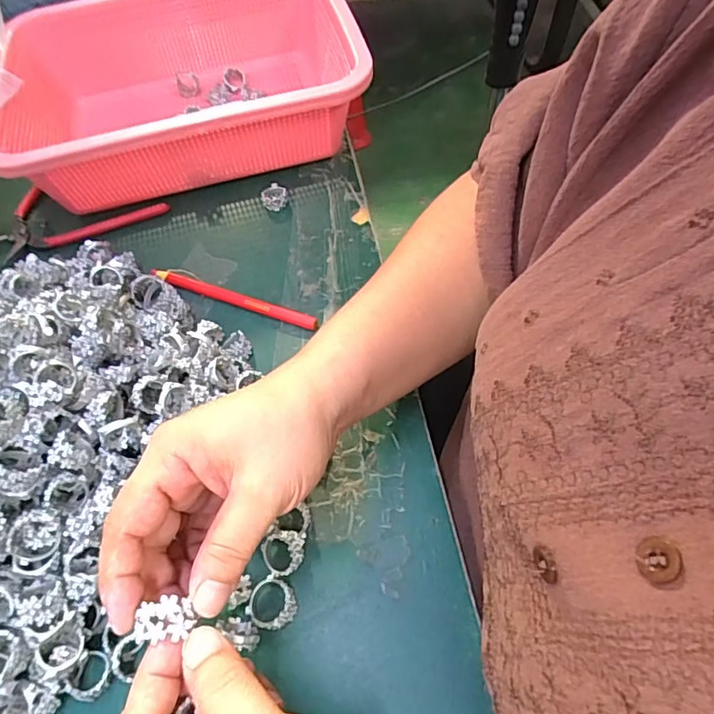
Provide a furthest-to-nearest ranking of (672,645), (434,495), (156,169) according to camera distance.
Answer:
(156,169)
(434,495)
(672,645)

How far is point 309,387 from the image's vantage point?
0.236 meters

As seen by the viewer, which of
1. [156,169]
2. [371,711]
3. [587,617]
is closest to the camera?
[587,617]

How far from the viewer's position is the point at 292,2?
1.572ft

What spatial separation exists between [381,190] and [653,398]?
1.388 m

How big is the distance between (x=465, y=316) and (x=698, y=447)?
0.497 ft

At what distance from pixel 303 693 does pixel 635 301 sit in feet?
0.792

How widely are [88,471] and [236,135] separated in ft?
0.860

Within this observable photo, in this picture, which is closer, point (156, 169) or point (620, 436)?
point (620, 436)

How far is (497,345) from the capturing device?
0.232 meters

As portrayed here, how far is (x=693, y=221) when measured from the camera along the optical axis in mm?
168

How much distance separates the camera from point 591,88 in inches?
8.00

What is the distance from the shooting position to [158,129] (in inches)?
14.25

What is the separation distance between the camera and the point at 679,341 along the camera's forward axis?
16.5 cm

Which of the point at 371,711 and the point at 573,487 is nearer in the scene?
the point at 573,487

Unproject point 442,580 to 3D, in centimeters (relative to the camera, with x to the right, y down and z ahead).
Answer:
(4.6, 12.0, 28.8)

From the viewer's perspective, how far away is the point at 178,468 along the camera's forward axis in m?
0.213

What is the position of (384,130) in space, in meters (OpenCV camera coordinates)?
(0.080, -0.666, 1.510)

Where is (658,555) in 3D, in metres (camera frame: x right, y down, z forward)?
(0.091, 0.060, 0.164)

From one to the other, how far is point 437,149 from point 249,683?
163.3 centimetres

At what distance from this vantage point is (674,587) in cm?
15.8

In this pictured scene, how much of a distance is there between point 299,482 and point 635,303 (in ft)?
0.472
